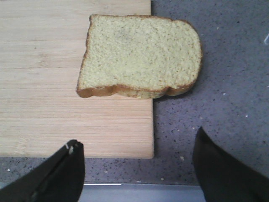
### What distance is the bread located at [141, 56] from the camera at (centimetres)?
24.4 centimetres

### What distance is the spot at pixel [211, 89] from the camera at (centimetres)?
25.4 centimetres

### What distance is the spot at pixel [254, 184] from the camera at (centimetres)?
6.8 centimetres

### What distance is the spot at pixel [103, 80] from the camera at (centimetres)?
23.5 centimetres

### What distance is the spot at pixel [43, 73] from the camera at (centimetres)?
26.6 centimetres

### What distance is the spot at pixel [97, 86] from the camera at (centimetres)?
23.3 centimetres

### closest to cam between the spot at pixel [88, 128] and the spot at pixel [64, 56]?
the spot at pixel [88, 128]

